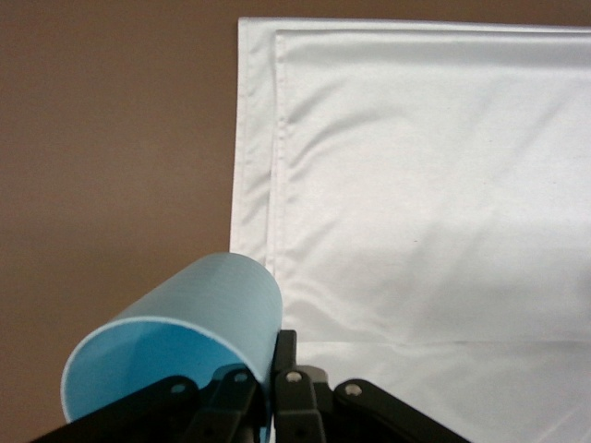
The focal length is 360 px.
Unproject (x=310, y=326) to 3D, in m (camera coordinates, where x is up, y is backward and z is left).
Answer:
(-0.119, -0.424, -0.015)

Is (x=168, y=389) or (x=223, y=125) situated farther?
(x=223, y=125)

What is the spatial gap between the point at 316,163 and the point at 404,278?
0.168 m

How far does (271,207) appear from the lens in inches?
16.35

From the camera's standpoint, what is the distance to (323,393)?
116 millimetres

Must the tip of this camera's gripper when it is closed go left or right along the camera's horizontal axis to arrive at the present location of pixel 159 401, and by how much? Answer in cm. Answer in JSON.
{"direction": "left", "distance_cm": 3.1}

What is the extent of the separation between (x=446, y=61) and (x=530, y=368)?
37.0cm

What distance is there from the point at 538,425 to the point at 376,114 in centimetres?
41.4

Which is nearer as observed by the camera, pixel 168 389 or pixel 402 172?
pixel 168 389

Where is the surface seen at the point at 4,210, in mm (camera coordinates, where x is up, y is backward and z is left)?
(18, -427, 354)

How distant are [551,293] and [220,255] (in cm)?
41.1

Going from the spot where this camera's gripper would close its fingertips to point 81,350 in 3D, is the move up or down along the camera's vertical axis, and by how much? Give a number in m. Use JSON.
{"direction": "up", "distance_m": 0.019}

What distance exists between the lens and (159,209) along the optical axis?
42.2cm

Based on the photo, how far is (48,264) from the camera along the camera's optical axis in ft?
1.413

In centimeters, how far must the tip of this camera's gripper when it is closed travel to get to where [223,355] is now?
4.3

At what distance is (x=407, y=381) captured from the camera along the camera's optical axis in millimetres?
425

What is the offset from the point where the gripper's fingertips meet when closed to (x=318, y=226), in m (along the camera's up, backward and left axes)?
(0.061, -0.252, -0.033)

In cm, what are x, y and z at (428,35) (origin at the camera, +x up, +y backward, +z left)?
(21.2, -39.6, -14.4)

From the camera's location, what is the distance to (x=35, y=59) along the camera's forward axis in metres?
0.414

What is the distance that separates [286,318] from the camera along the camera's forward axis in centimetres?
42.4

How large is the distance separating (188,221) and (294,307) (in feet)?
0.528

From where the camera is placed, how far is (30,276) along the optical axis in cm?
43.2

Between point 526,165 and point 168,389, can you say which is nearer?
point 168,389

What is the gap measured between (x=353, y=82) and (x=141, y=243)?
1.017 ft

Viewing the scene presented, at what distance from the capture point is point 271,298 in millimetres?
165
